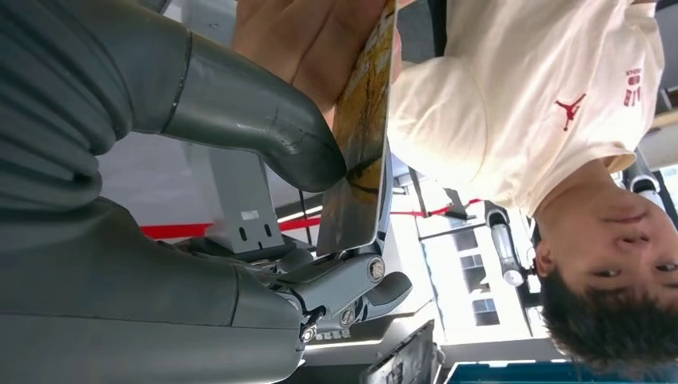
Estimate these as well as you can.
When the spot at pixel (530, 313) and the spot at pixel (514, 138) are compared by camera distance, the farther is the spot at pixel (530, 313).
In camera coordinates, the spot at pixel (632, 54) has a depth of 54.5 cm.
The distance between the lens and the spot at pixel (524, 295) is 406.7 cm.
Measured from the camera, the spot at pixel (594, 35) is 50.6 cm away.
From the viewpoint of this photo, the spot at pixel (577, 140) is 53.0 cm away.
The z-distance from the camera to the spot at pixel (538, 93) is 51.1 cm.
Between the spot at pixel (577, 140) and the spot at pixel (538, 93), the distance is 10.1 cm.
